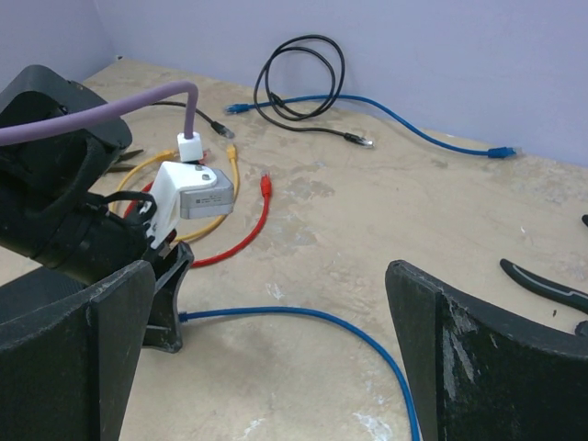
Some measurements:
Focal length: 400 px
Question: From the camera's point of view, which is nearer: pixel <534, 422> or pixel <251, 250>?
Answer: Pixel <534, 422>.

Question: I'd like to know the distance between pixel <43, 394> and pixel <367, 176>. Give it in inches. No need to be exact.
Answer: Around 19 inches.

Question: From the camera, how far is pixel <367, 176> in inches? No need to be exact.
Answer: Around 21 inches.

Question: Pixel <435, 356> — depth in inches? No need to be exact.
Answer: Around 4 inches.

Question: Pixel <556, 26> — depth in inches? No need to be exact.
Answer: Around 18 inches.

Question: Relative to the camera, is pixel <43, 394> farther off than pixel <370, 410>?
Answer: Nope.

